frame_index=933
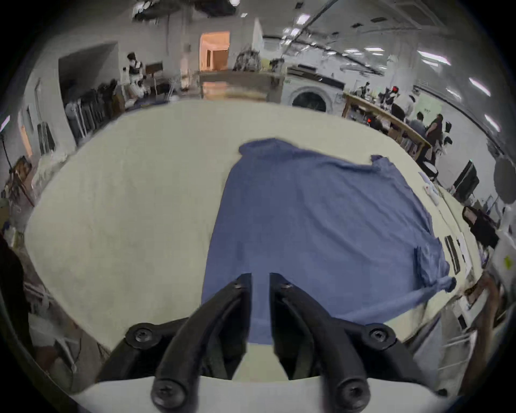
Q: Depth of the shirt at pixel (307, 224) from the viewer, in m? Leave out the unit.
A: 0.261
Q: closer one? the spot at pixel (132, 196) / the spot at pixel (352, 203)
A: spot at pixel (132, 196)
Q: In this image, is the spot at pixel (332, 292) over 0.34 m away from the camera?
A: no
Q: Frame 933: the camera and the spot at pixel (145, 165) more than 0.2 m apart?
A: yes
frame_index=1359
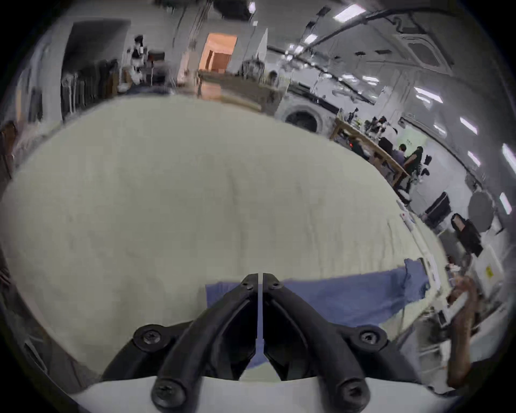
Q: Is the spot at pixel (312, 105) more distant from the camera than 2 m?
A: no
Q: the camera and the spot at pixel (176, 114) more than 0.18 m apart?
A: yes
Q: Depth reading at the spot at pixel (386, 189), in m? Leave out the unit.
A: 0.806
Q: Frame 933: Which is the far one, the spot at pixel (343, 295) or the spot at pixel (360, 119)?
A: spot at pixel (360, 119)
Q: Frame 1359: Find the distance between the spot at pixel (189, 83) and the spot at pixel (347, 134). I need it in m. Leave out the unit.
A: 6.663
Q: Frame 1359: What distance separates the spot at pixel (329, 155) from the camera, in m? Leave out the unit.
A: 0.694
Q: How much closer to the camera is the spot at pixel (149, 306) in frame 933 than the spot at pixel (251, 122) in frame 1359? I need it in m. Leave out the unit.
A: 0.489
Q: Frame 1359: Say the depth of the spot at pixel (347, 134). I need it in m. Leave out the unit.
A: 5.277
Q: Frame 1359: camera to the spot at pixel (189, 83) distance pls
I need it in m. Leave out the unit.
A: 4.186
